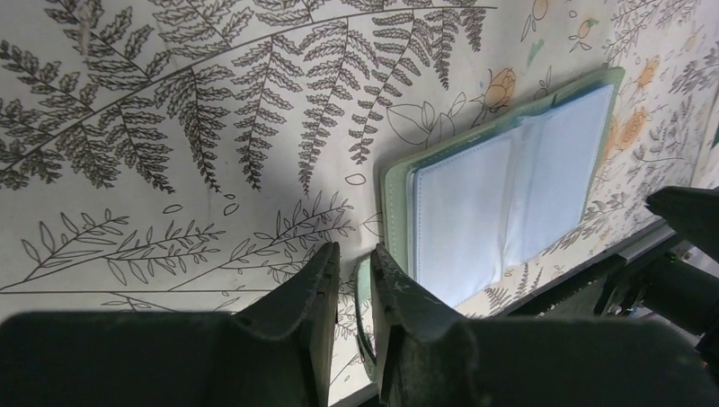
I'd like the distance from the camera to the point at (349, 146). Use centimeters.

13.4

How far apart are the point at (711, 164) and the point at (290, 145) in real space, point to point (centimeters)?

47.8

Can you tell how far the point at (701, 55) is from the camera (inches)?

10.5

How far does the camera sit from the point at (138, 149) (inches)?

3.9

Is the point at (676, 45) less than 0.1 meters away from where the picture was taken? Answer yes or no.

no

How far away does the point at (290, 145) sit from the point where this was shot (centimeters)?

12.2

